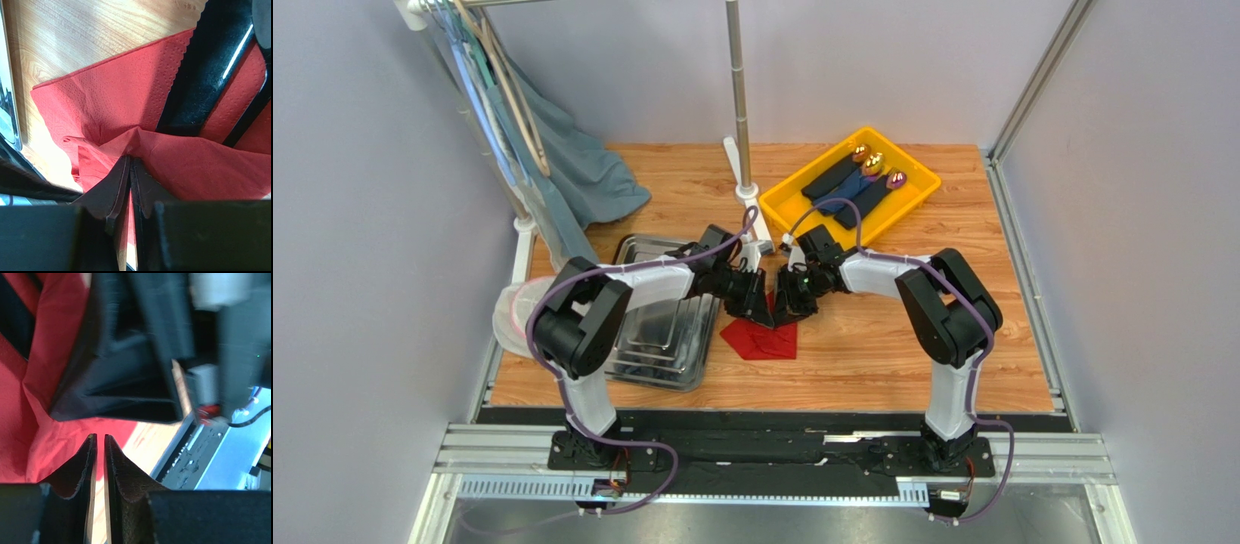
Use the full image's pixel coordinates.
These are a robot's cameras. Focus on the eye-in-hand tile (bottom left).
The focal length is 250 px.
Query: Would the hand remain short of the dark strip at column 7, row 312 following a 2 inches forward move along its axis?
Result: No.
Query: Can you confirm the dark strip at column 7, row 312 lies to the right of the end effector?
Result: No.
